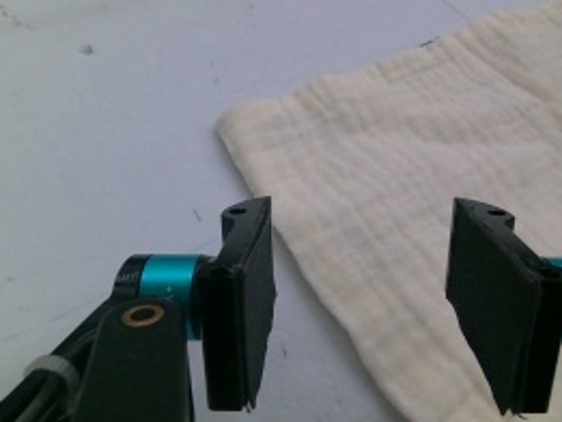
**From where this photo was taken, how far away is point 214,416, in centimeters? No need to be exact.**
13 centimeters

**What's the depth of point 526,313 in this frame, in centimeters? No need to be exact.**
7 centimeters

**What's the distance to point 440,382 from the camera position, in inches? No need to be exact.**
5 inches

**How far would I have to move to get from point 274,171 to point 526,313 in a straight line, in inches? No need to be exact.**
5 inches

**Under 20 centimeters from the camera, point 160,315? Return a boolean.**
True

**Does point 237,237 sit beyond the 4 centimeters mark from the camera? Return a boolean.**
True

